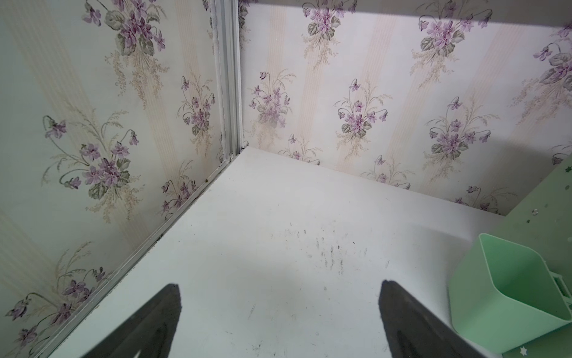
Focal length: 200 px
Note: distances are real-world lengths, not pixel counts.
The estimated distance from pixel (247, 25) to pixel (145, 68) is 11.3 in.
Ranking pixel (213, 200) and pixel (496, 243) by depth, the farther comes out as pixel (213, 200).
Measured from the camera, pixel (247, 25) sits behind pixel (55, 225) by 9.6 in.
